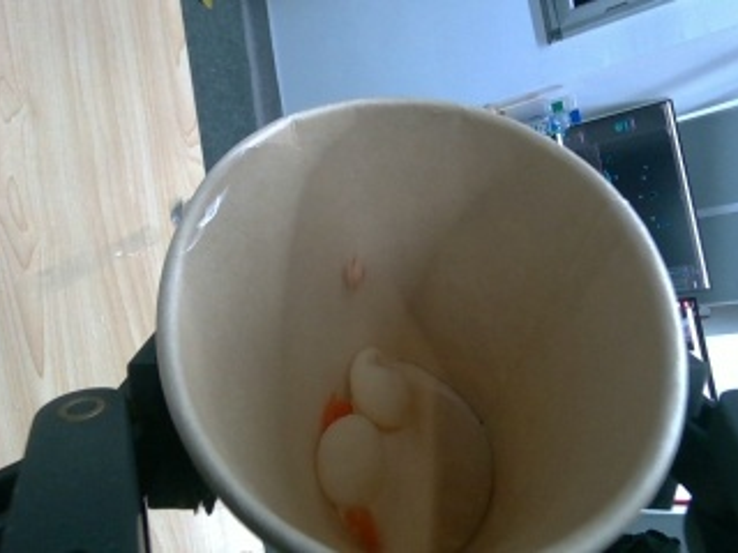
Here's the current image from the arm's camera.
Check: the spot at (476, 47) nearer than 3 metres to camera? -> Yes.
How far from the camera would you say the spot at (550, 61) is? Answer in metres. -> Roughly 1.324 metres from the viewpoint.
What's the camera's distance to the spot at (545, 157)? Answer in metres. -> Roughly 0.092 metres.
depth from camera for the spot at (47, 132)
Answer in metres. -> About 0.345 metres from the camera.
what's the real distance the spot at (545, 157) to the spot at (476, 47)
Answer in metres. -> That's roughly 1.465 metres.
Depth to the spot at (709, 42), please. Answer in metres. -> Somewhere near 1.239 metres.
Can you see whether the spot at (441, 183) or the spot at (63, 40) is farther from the camera? -> The spot at (63, 40), by depth.
